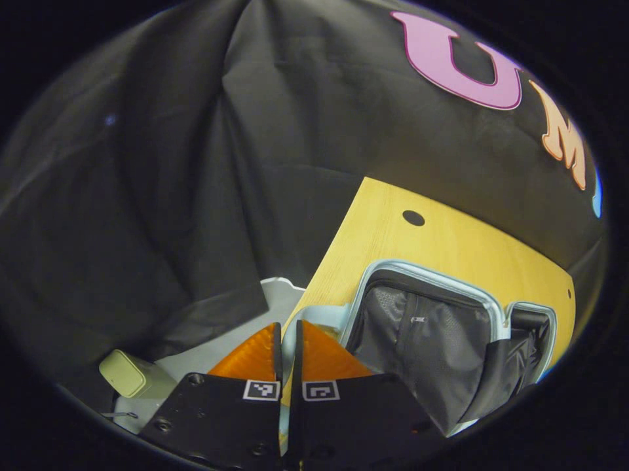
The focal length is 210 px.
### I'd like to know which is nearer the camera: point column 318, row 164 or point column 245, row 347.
Point column 318, row 164 and point column 245, row 347 differ in depth, and the closer of them is point column 245, row 347.

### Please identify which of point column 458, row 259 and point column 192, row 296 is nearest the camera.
From the camera's viewpoint, the closer of point column 458, row 259 and point column 192, row 296 is point column 458, row 259.

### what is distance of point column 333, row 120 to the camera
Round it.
Point column 333, row 120 sits 43 centimetres from the camera.

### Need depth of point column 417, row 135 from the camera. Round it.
Point column 417, row 135 has a depth from the camera of 39 centimetres.

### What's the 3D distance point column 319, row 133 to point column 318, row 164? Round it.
The real-world distance between point column 319, row 133 and point column 318, row 164 is approximately 11 centimetres.

